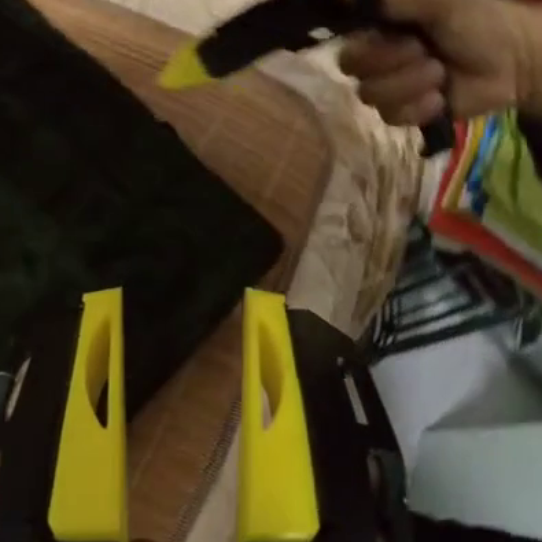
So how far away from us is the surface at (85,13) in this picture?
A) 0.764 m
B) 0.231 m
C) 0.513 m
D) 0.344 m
D
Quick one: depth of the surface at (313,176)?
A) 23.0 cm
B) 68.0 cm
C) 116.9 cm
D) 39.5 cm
D
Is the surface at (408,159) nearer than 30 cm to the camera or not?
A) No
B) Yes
A
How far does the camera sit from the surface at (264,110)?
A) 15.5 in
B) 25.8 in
A
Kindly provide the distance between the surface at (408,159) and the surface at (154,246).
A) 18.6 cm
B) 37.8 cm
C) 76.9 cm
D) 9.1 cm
B
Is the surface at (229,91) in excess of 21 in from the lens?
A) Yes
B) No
B
